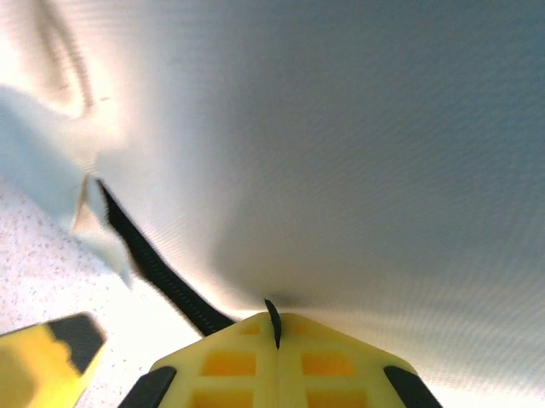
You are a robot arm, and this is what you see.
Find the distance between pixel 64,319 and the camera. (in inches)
5.0 in.

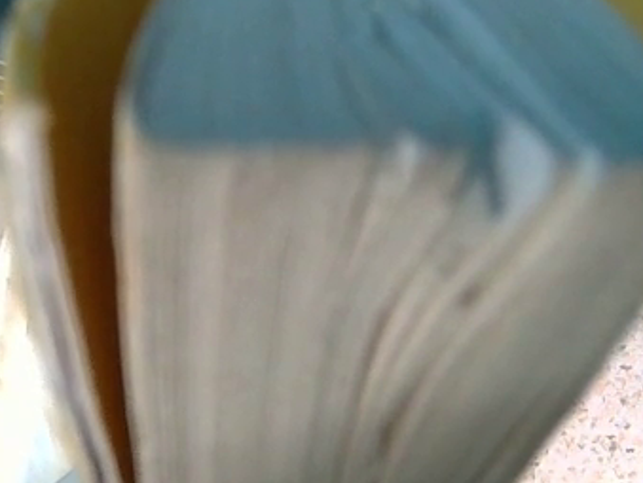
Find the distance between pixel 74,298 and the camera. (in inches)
2.1 in.

